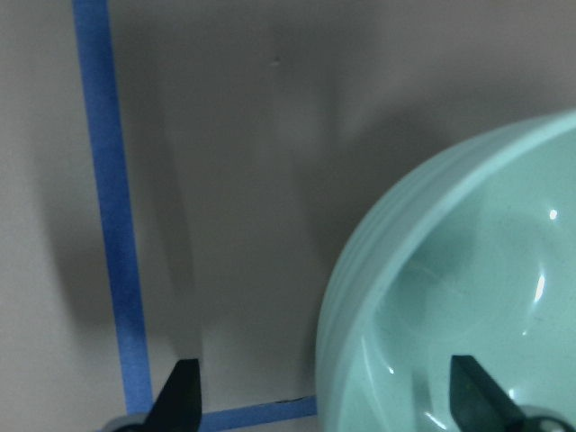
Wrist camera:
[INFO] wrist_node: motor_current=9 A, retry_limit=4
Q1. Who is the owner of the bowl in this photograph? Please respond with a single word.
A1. Unknown

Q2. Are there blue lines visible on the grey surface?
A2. Yes, there are.

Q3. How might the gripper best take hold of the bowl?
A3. Grasp it gently by the rim.

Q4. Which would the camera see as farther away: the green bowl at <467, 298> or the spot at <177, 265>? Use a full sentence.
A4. Between the green bowl at <467, 298> and the spot at <177, 265>, the object deeper in the scene is the green bowl at <467, 298>.

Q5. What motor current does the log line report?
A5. The motor current is 9 A.

